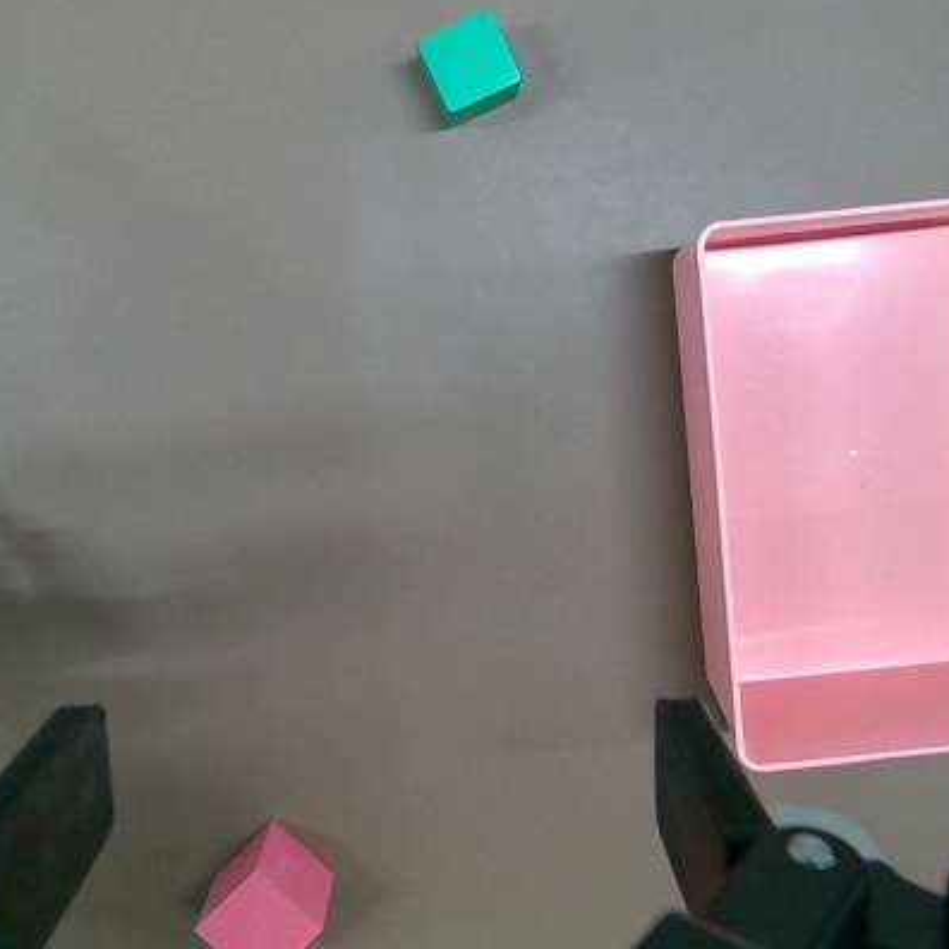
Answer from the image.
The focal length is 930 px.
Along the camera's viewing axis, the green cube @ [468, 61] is 56 cm out.
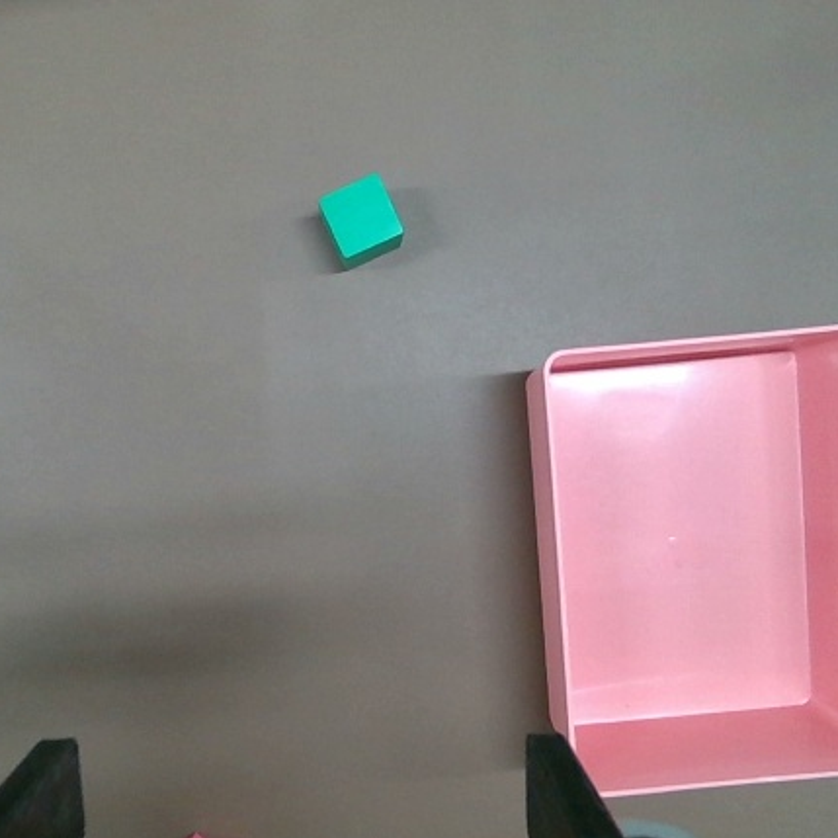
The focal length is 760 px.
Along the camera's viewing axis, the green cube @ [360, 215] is 56 cm out.
